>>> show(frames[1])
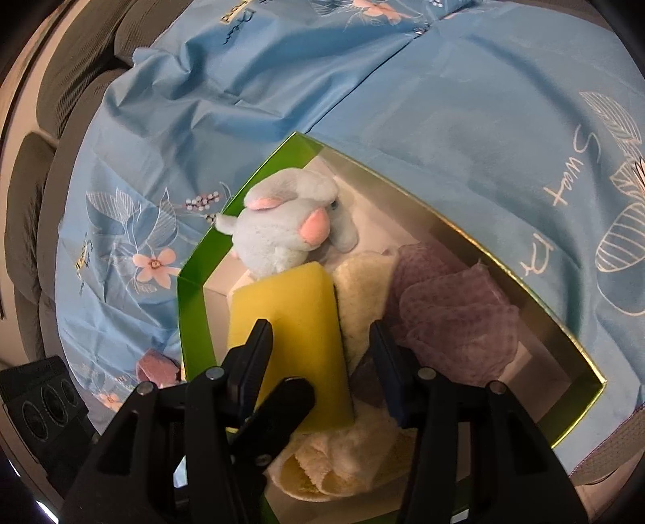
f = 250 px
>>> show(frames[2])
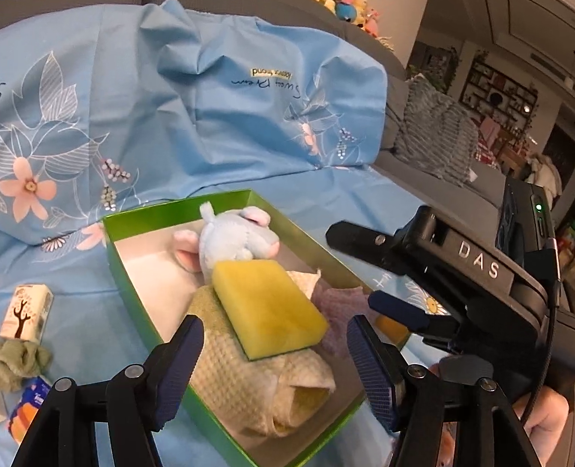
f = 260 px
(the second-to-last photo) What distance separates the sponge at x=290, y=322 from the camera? Roughly 11.8 centimetres.
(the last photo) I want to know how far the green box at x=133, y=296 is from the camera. 17.1 centimetres or so.
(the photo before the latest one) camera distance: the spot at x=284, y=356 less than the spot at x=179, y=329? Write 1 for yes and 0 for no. 1
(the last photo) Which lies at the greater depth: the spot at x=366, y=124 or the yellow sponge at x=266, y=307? The farther one is the spot at x=366, y=124.
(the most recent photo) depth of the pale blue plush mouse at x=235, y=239 About 25.4 centimetres.
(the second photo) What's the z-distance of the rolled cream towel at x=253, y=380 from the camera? Looks like 15.8 centimetres.
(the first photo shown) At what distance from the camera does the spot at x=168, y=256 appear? I'd estimate 34.3 centimetres.
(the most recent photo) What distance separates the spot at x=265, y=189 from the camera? It's roughly 48.6 centimetres from the lens.
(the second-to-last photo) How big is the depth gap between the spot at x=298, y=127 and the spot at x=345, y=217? Estimated 12.0 centimetres.
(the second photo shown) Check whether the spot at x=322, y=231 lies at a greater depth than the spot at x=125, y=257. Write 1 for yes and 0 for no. 1
